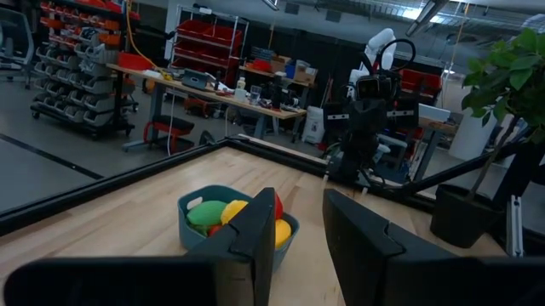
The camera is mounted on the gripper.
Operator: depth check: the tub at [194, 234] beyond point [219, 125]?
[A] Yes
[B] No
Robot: [B]
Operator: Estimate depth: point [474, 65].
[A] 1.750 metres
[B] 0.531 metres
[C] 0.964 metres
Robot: [B]
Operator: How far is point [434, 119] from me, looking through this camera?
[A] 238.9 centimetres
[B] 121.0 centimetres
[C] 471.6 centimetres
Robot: [A]
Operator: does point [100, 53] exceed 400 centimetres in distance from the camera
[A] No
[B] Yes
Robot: [A]
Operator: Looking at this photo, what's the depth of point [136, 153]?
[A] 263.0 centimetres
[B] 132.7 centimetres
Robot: [A]
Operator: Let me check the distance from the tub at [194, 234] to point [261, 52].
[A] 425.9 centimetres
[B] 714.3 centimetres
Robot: [A]
